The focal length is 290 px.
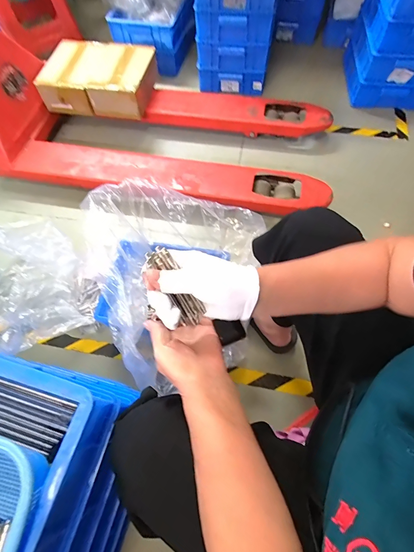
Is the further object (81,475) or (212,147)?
(212,147)

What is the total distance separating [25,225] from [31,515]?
59.0 cm

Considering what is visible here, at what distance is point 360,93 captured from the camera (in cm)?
121.6

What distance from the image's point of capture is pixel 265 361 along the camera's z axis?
0.816 meters

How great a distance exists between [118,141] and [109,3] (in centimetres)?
58.6

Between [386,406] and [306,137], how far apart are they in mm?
1188

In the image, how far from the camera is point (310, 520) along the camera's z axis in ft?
1.058

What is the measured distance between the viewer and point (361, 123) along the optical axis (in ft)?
4.309

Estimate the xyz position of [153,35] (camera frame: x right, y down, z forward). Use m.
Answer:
(-0.230, -1.025, 1.229)

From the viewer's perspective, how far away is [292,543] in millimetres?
277

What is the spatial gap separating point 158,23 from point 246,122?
595 mm

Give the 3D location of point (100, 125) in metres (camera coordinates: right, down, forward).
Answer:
(-0.463, -0.656, 1.258)

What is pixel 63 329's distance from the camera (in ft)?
2.608

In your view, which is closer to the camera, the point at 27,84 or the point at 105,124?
the point at 27,84

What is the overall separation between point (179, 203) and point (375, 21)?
3.383 ft

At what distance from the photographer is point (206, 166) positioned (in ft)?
3.399

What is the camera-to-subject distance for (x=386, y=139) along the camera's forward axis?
3.910 ft

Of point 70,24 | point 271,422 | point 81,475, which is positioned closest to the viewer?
point 81,475

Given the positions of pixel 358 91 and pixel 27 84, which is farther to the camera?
pixel 358 91

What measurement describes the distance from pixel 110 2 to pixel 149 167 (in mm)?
840

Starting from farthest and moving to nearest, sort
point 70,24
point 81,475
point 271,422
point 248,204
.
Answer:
point 70,24 > point 248,204 > point 271,422 > point 81,475

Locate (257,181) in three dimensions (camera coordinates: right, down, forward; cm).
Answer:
(17.7, -33.0, 100.5)

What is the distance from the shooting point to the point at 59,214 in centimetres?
106.2
